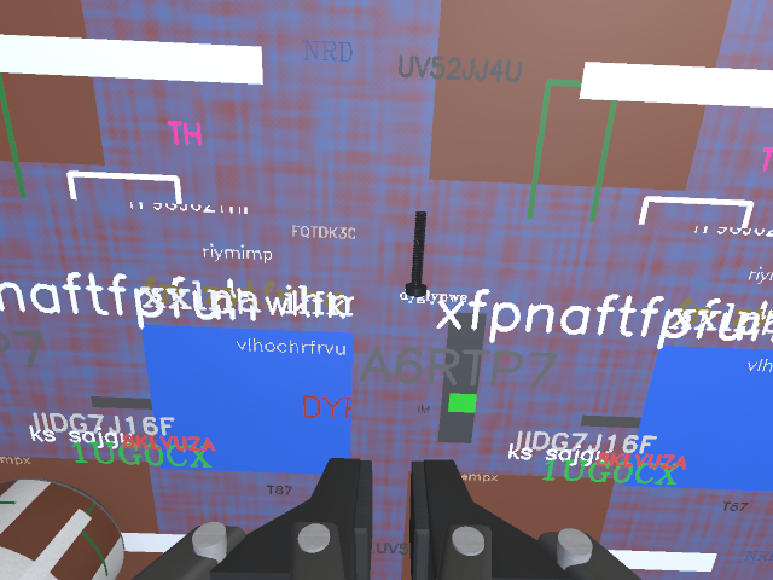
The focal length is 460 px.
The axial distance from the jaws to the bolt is 0.080 m.
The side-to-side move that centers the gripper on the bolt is 0.009 m to the right.
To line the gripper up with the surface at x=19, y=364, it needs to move 0.143 m to the left.
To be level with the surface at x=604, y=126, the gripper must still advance 0.086 m.
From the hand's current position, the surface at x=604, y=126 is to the right.
